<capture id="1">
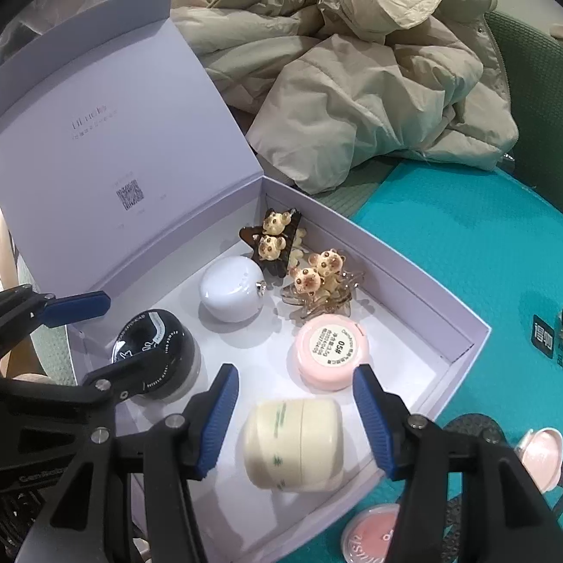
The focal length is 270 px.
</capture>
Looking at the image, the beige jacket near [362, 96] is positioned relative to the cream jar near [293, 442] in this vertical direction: up.
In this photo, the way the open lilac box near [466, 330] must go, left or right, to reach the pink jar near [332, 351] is left.
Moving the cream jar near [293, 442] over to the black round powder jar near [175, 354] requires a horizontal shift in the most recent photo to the left.
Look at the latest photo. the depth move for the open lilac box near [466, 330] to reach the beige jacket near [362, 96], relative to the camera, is farther
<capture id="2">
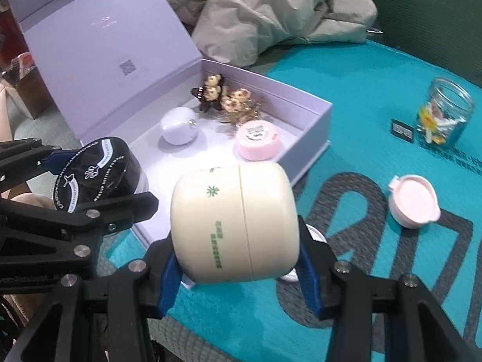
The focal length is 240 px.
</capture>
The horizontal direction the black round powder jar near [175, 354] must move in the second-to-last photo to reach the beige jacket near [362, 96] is right.
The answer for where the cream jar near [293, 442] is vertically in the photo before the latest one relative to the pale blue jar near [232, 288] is down.
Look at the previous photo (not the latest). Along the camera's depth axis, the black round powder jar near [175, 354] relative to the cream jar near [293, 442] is farther.
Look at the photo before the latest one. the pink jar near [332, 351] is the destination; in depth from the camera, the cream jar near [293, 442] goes farther
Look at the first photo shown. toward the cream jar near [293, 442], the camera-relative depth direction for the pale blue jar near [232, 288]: closer
